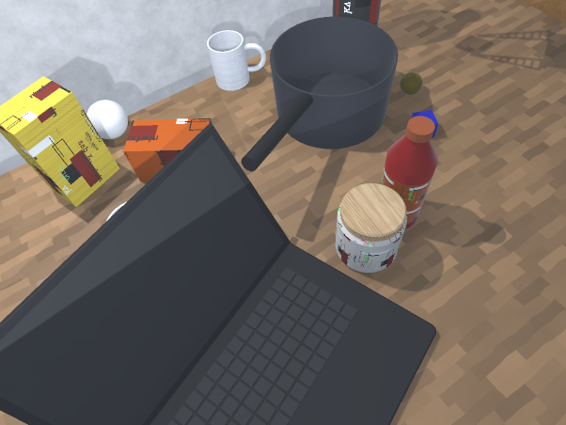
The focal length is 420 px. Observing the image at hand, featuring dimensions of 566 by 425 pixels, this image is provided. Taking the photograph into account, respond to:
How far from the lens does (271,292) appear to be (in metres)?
0.548

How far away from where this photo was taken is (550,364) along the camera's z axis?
488 mm

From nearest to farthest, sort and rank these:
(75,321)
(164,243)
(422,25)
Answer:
(75,321) < (164,243) < (422,25)

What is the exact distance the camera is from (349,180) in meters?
0.658

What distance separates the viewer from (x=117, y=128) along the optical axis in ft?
2.328

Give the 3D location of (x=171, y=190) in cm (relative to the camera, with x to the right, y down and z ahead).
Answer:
(-12.0, -2.4, 45.0)

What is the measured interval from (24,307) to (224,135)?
442 mm

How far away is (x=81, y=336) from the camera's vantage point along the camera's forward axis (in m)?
0.405

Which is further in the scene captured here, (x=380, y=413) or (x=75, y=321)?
(x=380, y=413)

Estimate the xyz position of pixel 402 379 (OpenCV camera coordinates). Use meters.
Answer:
(0.139, 0.193, 0.479)

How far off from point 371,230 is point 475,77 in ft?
1.512

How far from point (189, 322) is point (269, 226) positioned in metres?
0.159

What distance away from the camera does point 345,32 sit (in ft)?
2.376

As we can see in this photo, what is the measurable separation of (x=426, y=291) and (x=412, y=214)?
10.4 centimetres

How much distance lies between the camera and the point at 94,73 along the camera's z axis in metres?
1.019

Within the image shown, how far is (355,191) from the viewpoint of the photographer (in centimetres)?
52.4

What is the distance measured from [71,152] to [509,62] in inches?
30.77

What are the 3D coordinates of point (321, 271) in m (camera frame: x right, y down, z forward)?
(0.052, 0.080, 0.562)

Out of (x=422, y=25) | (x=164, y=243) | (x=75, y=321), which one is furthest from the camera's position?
(x=422, y=25)

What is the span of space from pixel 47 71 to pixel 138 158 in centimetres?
51.1

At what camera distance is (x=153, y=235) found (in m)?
0.443
